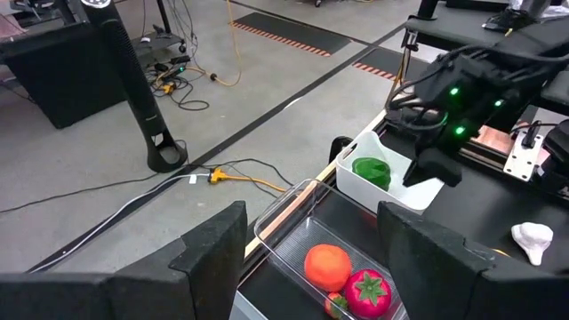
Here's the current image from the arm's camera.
For alignment with the strawberry @ x=334, y=303, is a rightward move of the end effector required? Yes or no? yes
In gripper-forward terms, how far away is the strawberry @ x=334, y=303 from the tips? 0.240 m
Which direction along the image's vertical axis must the gripper shift to point at the strawberry @ x=334, y=303? down
